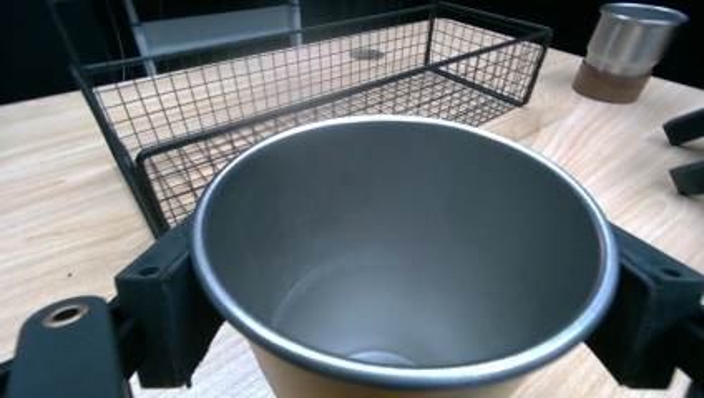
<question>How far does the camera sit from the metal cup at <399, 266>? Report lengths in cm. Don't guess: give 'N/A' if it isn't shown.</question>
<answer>12.6 cm</answer>
